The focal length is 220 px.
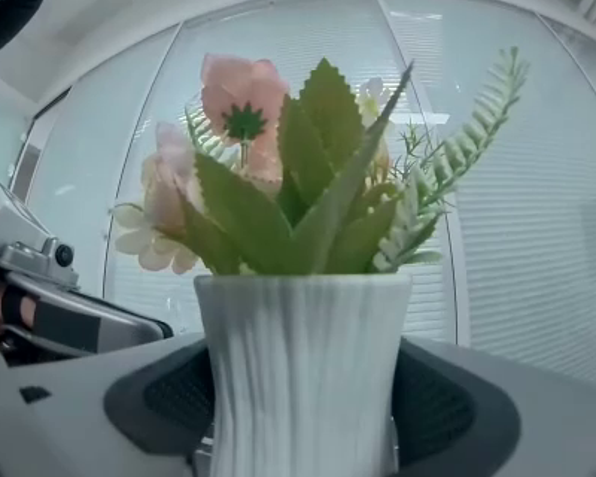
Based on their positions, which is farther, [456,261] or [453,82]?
[453,82]

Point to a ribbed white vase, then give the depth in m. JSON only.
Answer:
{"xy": [300, 397], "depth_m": 0.057}

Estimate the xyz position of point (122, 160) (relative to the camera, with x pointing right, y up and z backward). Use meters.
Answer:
(-0.712, 0.307, -0.745)

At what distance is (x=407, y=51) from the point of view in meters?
0.615

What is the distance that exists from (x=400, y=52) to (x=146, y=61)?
1.299 meters

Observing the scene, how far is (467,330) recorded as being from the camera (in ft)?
1.472

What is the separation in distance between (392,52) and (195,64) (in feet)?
2.771

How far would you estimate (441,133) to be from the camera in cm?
55.0

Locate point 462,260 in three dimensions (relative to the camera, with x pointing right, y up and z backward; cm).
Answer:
(40.4, -5.8, -47.9)

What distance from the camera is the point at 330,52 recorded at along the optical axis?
27.16 inches

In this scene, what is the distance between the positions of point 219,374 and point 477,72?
1.080m

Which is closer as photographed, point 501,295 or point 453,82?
point 501,295

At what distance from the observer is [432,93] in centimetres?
58.3

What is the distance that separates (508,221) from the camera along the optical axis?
47.8 centimetres

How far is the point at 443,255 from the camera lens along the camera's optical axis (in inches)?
19.93

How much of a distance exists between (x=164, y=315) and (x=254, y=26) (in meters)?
1.281

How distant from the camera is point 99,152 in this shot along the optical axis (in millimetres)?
807

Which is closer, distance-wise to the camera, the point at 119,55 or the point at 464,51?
the point at 464,51
